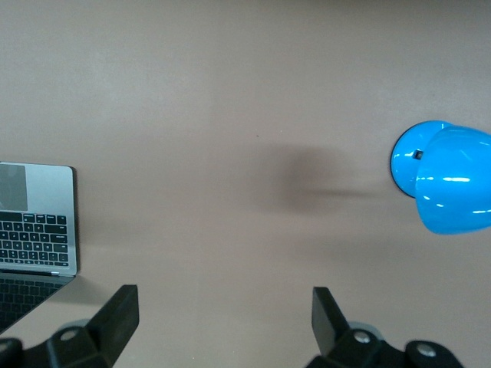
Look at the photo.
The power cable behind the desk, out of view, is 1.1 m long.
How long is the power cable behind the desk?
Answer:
1.1 m
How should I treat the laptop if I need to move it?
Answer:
Lift it gently from its base, supporting both sides.
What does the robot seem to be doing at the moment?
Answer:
Its open, empty gripper is held over the surface, but no particular task is clear yet.
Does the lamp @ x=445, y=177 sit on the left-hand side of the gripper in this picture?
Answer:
no
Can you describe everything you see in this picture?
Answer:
A plain beige surface fills most of the view, with part of a silver laptop with black keys at the left edge and a glossy bright blue object, which looks like a desk lamp, at the right. Two black gripper fingers with metal bolts reach in from the bottom. A soft shadow falls on the surface near the blue object.
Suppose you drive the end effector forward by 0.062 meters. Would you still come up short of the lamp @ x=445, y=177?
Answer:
yes
